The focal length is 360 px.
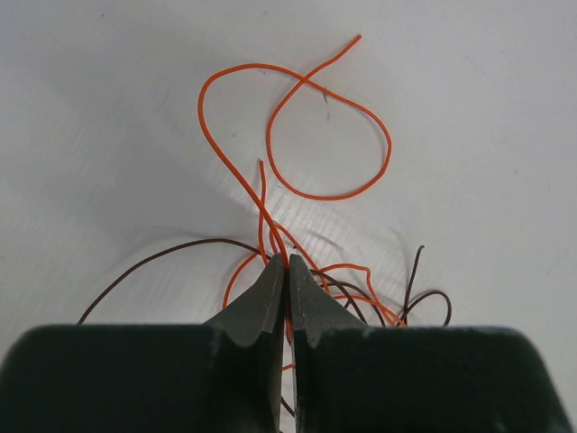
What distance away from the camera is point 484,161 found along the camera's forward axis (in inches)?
8.30

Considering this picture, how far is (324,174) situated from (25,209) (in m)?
0.143

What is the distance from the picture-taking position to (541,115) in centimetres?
21.4

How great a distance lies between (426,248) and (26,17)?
0.753ft

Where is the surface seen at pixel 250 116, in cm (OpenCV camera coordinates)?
(-1.4, -5.5, 17.5)

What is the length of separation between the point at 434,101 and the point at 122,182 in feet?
0.567

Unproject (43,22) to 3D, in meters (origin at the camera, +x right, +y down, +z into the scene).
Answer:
(-0.098, -0.087, 0.149)

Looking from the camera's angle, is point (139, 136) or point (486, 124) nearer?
point (139, 136)

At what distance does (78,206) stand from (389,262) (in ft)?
0.550

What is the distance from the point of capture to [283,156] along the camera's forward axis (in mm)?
183

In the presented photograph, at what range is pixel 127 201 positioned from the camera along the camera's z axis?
0.170m

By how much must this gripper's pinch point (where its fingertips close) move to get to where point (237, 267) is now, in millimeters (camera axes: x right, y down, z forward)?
(-20, 5, 39)

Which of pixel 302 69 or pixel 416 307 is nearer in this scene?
pixel 302 69

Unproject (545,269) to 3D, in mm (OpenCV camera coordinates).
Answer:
(189, 29, 238)

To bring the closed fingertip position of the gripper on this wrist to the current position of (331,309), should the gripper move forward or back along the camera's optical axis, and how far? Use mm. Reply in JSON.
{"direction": "back", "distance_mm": 62}

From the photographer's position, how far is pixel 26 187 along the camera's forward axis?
15.9 cm

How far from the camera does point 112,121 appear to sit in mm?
162

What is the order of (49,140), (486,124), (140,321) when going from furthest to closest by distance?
(486,124)
(140,321)
(49,140)

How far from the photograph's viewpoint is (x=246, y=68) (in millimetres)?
171

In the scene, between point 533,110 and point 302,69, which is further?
point 533,110

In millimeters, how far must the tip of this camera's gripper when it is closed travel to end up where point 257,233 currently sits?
41

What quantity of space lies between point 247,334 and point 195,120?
0.128m

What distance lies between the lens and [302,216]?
0.191 metres

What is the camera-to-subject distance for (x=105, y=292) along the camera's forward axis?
176 millimetres

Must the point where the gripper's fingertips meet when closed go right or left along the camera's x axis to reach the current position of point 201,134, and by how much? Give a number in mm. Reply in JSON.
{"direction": "left", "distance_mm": 35}

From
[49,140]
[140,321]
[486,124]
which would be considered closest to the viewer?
[49,140]

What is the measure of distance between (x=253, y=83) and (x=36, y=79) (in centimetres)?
9.4
